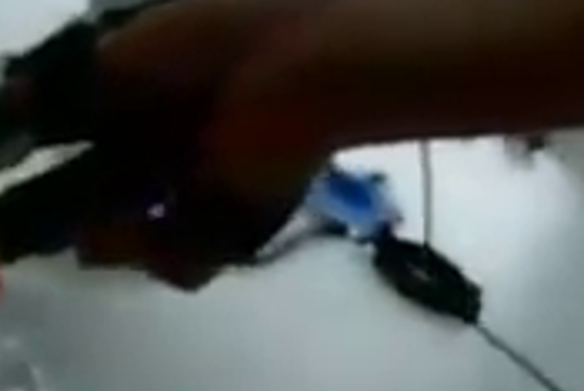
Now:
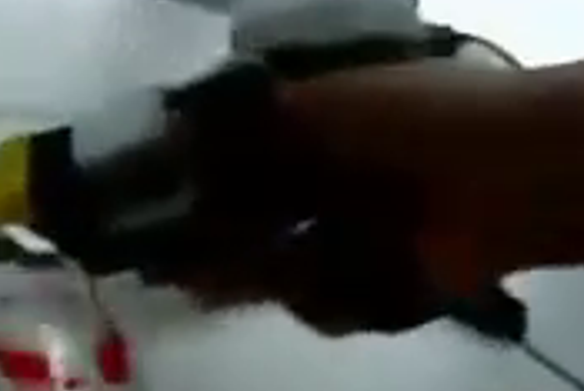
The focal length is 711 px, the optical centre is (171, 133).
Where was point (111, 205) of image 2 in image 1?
moved
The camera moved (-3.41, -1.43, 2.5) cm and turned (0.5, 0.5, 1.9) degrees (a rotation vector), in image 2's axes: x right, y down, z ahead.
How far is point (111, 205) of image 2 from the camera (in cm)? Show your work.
In image 1: it moved, so can't triangulate
Depth ≈ 23.0 cm
